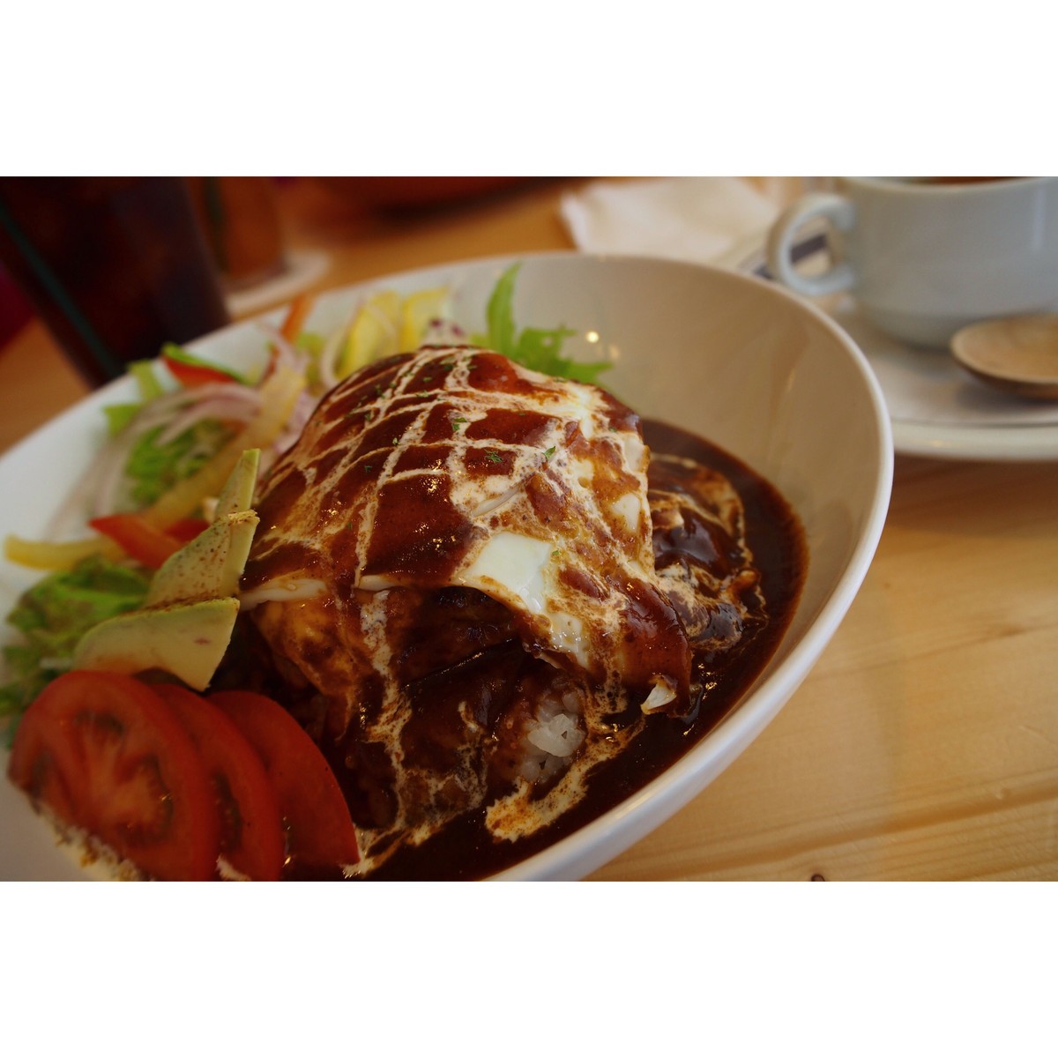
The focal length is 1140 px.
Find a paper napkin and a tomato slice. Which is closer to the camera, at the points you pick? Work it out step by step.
Paper napkin: pixel (671, 217), depth ≈ 55.4 cm
Tomato slice: pixel (120, 772), depth ≈ 28.2 cm
Depths: 28.2 < 55.4
Closer to the camera: tomato slice
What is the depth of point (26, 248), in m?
0.432
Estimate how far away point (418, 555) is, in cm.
26.9
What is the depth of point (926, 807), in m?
0.264
